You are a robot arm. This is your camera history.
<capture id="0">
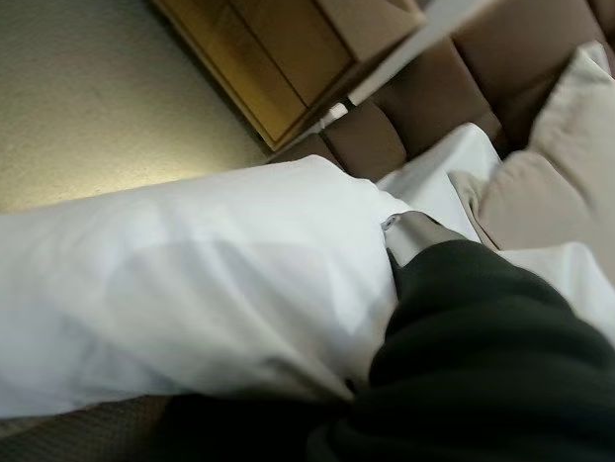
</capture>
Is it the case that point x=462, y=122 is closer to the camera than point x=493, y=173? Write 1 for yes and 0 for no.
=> 0
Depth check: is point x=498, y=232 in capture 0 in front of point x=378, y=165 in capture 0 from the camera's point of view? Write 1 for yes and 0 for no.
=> 1
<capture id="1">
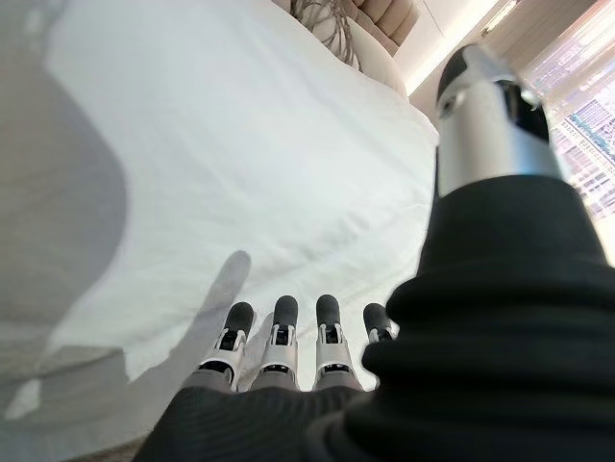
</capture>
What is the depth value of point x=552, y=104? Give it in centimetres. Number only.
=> 97.7
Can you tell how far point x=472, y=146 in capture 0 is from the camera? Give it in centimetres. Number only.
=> 55.2
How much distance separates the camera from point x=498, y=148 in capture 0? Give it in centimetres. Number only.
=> 64.1
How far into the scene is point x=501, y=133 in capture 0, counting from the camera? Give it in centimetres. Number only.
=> 63.9
